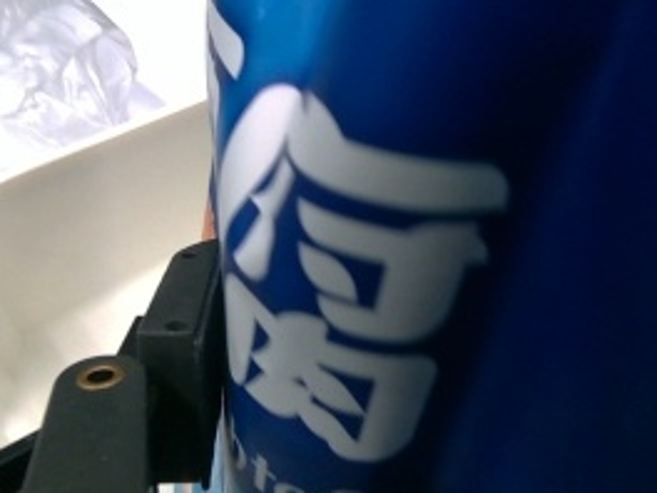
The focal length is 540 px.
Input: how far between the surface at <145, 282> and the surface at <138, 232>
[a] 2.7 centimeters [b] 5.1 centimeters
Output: [a] 2.7 centimeters
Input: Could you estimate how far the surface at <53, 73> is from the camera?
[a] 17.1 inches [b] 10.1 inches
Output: [b] 10.1 inches
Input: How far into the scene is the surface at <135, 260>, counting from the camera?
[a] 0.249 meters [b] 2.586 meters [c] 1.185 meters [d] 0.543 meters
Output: [a] 0.249 meters
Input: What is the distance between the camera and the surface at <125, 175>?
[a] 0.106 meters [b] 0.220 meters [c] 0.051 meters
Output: [b] 0.220 meters
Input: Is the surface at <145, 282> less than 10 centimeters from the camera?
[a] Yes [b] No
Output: [b] No
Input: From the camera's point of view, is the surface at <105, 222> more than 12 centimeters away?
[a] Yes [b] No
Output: [a] Yes
